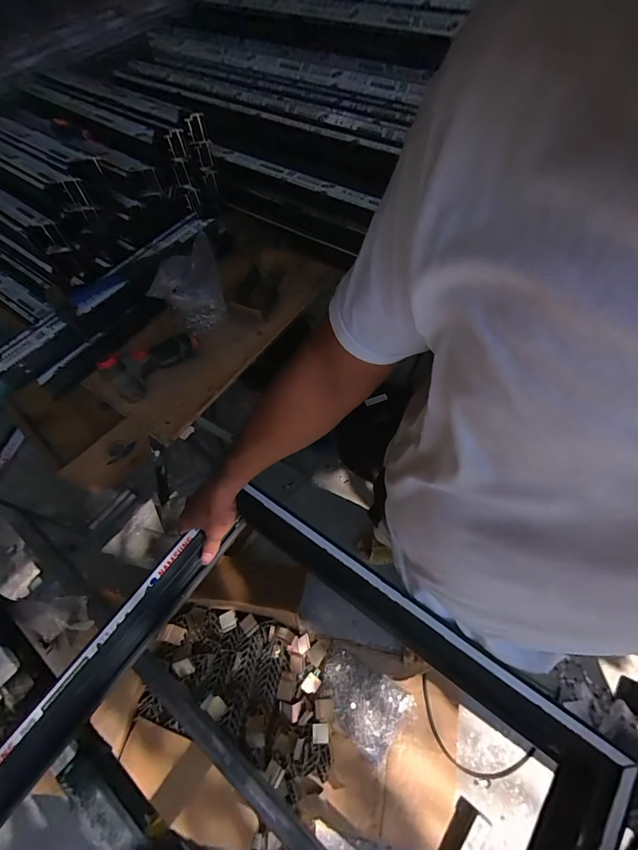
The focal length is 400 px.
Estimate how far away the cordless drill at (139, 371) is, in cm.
79.2
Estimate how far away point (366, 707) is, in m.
1.09
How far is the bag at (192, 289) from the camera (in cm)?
84.5
